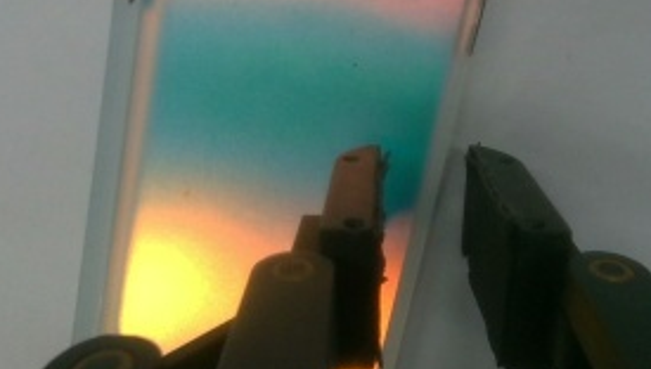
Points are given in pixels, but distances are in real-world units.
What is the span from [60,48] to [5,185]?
1.61 inches

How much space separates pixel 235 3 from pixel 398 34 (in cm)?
3.8

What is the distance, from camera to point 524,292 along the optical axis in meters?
0.070

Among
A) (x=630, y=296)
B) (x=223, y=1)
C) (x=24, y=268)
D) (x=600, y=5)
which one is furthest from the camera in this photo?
(x=24, y=268)

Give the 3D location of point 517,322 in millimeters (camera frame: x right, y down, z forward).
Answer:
(27, 20, 72)

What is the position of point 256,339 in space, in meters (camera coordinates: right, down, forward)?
(-0.007, 0.017, 0.059)

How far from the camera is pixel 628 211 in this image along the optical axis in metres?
0.107

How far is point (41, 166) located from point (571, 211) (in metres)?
0.132

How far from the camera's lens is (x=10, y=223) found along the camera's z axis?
14.8cm

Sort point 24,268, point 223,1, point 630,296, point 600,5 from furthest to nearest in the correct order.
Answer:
1. point 24,268
2. point 223,1
3. point 600,5
4. point 630,296

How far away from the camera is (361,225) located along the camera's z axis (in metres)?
0.074

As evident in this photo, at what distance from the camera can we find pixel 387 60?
0.370 feet

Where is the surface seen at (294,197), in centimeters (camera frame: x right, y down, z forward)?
(-0.6, 0.3, 11.7)

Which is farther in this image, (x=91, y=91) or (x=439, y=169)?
(x=91, y=91)

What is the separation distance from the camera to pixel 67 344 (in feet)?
0.505

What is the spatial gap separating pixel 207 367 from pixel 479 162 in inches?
2.37

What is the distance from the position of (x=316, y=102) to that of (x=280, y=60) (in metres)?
0.013

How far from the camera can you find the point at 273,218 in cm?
11.9

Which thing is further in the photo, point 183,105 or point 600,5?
point 183,105

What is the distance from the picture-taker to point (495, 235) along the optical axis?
7.6 cm

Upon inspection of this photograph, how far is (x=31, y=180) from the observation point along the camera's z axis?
14.3 centimetres

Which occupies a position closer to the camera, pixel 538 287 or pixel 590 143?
pixel 538 287

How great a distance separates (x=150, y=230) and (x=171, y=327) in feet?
0.082
